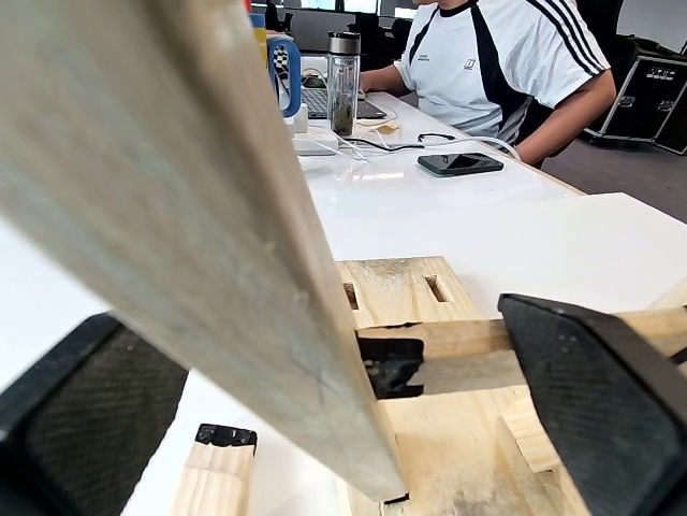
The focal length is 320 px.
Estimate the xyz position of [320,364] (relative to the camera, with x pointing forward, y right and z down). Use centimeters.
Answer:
(6.7, -0.6, 1.7)

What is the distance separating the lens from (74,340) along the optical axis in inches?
2.28

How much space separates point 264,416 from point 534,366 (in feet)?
0.209

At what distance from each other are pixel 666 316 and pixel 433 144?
627 millimetres

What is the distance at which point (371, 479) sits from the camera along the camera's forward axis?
0.113 m

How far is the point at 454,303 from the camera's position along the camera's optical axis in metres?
0.222

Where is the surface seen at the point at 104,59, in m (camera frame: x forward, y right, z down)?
(0.035, -0.026, -0.024)

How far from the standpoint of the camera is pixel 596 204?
0.469 meters

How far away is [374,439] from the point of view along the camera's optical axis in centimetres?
9.4

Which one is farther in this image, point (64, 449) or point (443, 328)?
point (443, 328)

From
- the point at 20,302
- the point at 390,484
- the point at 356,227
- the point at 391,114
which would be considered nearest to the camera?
the point at 390,484

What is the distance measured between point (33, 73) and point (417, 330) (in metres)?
0.082

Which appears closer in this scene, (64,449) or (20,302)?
(64,449)

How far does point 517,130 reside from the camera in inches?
35.33

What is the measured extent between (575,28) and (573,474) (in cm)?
105.2

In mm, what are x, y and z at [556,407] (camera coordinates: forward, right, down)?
(67, 42, 26)

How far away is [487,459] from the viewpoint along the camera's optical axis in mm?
167

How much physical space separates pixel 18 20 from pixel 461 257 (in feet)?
1.162

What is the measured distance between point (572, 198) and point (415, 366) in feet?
1.736

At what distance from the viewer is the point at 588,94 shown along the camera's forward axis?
0.780m

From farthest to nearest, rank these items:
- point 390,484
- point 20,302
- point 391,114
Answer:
1. point 391,114
2. point 20,302
3. point 390,484

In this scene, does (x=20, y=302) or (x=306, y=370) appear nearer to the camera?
(x=306, y=370)

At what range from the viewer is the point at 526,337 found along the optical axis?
0.258 ft
